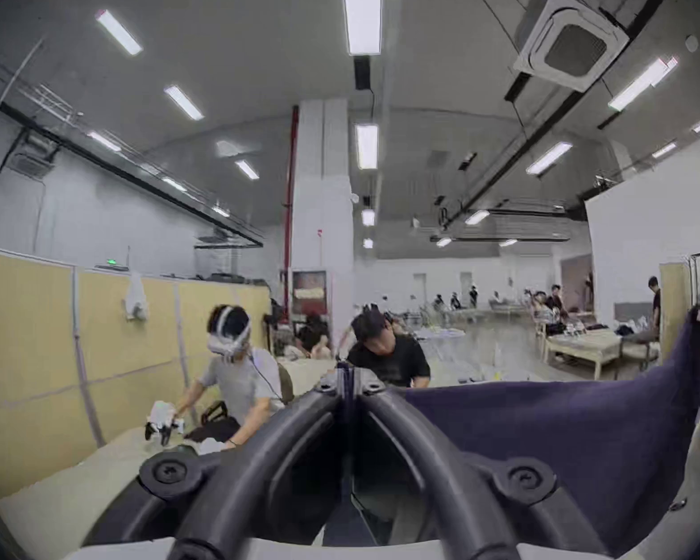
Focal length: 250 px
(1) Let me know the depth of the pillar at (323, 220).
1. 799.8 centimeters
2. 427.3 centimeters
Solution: 2. 427.3 centimeters
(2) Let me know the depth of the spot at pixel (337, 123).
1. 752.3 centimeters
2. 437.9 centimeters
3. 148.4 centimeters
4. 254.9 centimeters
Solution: 2. 437.9 centimeters
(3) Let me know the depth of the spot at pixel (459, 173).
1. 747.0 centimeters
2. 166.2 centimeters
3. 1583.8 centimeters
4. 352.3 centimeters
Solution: 1. 747.0 centimeters
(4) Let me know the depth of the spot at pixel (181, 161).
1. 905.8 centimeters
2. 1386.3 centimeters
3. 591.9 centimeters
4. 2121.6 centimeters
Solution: 3. 591.9 centimeters
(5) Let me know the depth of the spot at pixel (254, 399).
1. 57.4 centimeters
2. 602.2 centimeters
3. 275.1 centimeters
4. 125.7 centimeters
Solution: 4. 125.7 centimeters
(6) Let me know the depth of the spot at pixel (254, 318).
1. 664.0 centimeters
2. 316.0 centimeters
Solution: 2. 316.0 centimeters
